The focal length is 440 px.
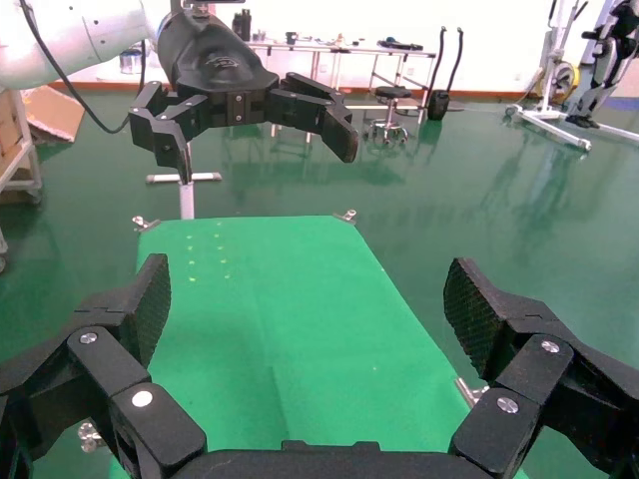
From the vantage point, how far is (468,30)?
5.154 m

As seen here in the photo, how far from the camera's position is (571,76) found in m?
5.230

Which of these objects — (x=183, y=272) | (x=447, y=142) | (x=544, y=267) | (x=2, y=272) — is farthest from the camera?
(x=447, y=142)

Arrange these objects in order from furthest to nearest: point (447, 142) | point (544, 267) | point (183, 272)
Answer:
point (447, 142)
point (544, 267)
point (183, 272)

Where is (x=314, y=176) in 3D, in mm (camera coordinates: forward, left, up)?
(3578, 53, 517)

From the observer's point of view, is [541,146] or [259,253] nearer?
[259,253]

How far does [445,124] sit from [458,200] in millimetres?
1865

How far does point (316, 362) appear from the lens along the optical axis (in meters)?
0.841

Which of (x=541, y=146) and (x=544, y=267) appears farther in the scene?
(x=541, y=146)

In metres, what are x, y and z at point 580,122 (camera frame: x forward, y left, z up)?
(5.178, -2.945, 1.329)

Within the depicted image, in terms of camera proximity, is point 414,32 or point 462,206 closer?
point 462,206

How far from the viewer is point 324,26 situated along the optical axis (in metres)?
4.758

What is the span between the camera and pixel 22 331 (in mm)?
1629

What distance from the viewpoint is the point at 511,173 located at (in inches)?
152.65

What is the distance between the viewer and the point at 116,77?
459.6 centimetres

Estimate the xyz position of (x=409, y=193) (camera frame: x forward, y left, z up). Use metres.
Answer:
(3.422, -0.685, 0.356)

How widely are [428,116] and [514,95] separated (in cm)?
158.5

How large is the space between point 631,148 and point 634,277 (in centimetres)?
259.5

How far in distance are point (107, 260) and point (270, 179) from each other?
5.408 feet

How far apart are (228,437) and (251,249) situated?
0.554 meters

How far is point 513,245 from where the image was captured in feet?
9.440

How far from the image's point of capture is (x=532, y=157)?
424.3 cm

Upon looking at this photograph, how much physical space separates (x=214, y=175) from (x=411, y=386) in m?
2.817
